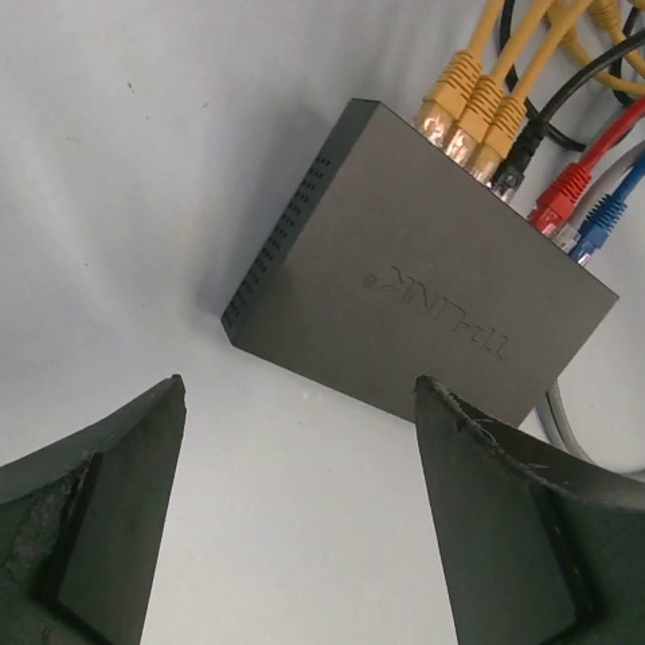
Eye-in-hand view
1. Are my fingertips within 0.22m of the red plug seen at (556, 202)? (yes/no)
Yes
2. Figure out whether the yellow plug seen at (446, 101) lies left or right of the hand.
right
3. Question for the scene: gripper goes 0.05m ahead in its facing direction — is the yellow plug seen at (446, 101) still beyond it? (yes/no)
Yes
